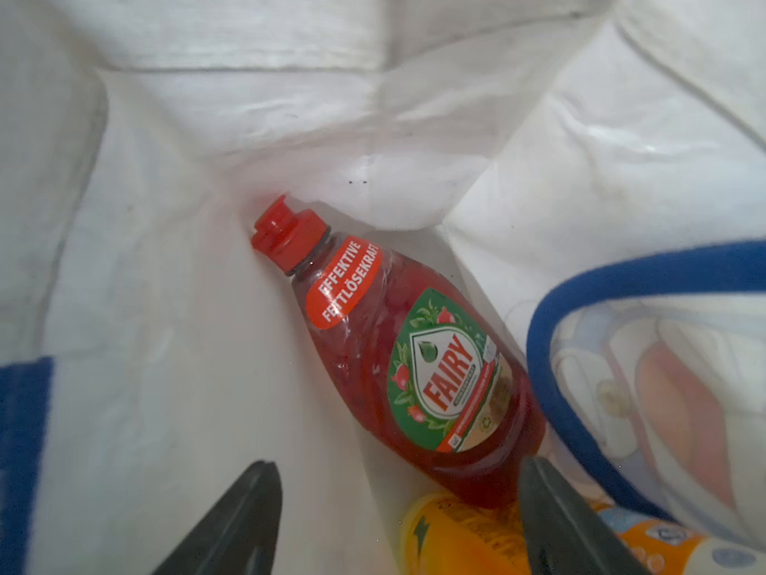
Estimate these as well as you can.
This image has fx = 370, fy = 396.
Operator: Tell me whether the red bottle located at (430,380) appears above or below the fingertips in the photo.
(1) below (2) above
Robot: (2) above
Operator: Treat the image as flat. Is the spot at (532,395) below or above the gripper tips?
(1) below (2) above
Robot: (2) above
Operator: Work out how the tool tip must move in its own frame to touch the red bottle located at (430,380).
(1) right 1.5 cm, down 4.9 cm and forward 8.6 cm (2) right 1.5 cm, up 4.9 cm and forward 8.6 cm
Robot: (1) right 1.5 cm, down 4.9 cm and forward 8.6 cm
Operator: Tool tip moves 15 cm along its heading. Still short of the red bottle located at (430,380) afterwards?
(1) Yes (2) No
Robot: (2) No
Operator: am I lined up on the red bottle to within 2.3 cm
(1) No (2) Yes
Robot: (1) No
